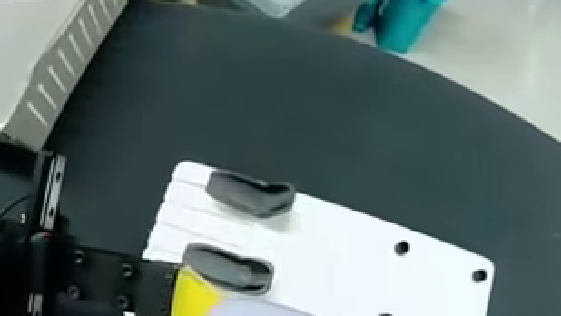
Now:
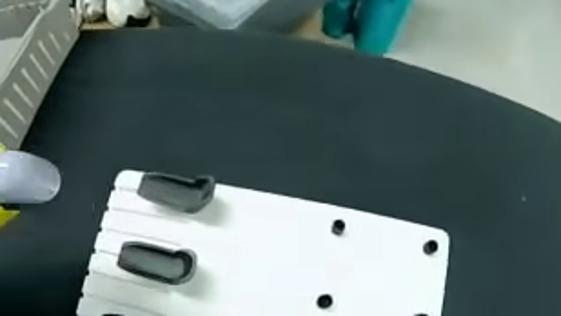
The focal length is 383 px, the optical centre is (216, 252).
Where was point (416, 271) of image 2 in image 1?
[464, 296]
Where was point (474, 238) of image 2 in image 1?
[516, 270]
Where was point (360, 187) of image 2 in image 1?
[421, 209]
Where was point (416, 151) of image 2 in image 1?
[472, 179]
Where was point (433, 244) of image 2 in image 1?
[481, 273]
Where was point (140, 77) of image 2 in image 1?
[199, 59]
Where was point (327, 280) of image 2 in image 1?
[389, 300]
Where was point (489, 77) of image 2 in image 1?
[504, 90]
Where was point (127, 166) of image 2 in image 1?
[189, 157]
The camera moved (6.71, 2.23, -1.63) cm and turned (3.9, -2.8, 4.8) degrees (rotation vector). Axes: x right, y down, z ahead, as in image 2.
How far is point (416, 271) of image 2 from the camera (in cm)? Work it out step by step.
Same point in image 1: (464, 296)
Lens distortion: too large to triangulate
Depth ≈ 27.8 cm
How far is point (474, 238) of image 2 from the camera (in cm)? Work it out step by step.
Same point in image 1: (516, 270)
Lens distortion: too large to triangulate
Depth ≈ 28.2 cm
